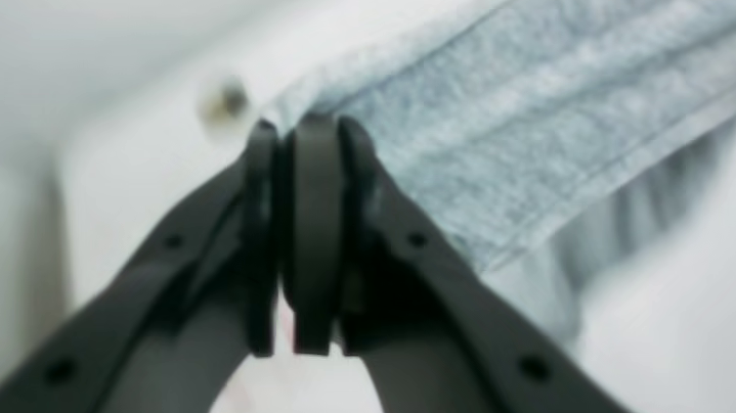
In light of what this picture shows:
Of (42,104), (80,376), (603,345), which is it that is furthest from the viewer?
(42,104)

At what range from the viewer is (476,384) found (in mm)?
65

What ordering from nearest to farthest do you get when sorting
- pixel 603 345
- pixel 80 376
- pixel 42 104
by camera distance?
pixel 80 376
pixel 603 345
pixel 42 104

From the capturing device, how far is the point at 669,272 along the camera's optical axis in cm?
38.2

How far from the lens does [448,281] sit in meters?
0.079

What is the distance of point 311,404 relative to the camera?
43.6cm

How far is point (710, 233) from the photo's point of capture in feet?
1.250

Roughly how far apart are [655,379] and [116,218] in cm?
48.3

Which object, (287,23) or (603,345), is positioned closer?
(603,345)

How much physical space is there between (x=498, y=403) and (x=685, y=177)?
38.9 cm

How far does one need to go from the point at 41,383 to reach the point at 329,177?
5.5 cm

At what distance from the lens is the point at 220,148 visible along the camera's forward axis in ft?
1.740

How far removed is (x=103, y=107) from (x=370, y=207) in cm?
55.4

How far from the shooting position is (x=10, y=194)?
58.2 centimetres

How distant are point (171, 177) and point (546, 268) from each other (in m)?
0.359

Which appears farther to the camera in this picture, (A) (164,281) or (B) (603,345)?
(B) (603,345)

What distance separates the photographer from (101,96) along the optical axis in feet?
1.792

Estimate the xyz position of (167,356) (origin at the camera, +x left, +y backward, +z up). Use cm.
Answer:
(2.7, -7.3, -2.0)

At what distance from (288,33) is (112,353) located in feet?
1.724

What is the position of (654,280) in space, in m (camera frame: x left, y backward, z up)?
(-0.183, -0.384, -0.047)

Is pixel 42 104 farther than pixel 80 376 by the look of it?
Yes

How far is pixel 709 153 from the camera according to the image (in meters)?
0.395

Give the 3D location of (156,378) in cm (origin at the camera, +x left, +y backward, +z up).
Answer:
(2.8, -7.0, -2.2)
